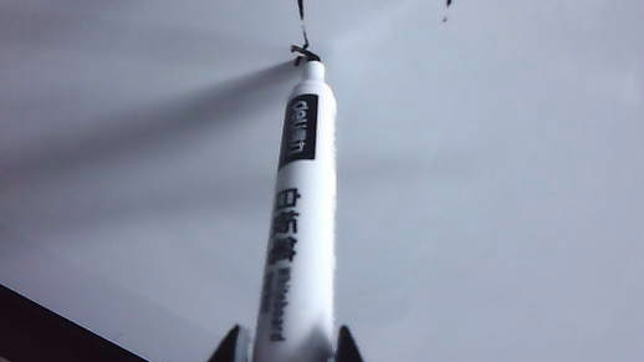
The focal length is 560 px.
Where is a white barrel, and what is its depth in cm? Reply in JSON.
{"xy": [292, 350], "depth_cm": 9.9}
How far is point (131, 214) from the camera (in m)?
0.28
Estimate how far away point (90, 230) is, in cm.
30.2
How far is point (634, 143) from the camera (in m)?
0.17
